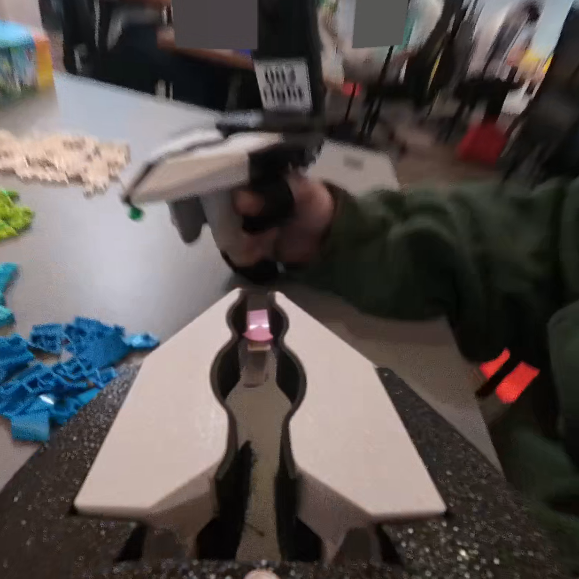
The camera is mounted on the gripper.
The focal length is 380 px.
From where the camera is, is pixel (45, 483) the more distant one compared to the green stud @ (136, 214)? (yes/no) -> no
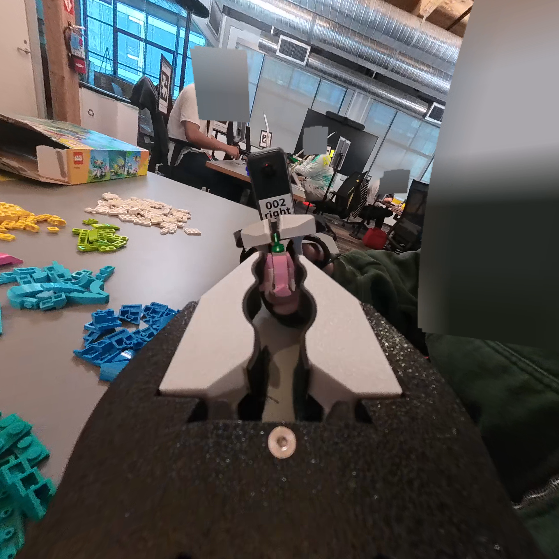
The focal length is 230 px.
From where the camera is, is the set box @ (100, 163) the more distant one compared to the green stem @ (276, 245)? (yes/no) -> yes
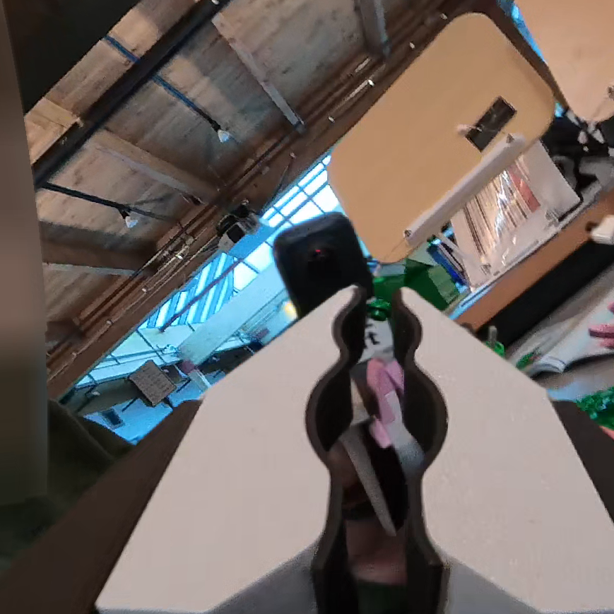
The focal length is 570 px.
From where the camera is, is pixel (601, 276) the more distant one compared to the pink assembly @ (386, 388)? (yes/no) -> yes
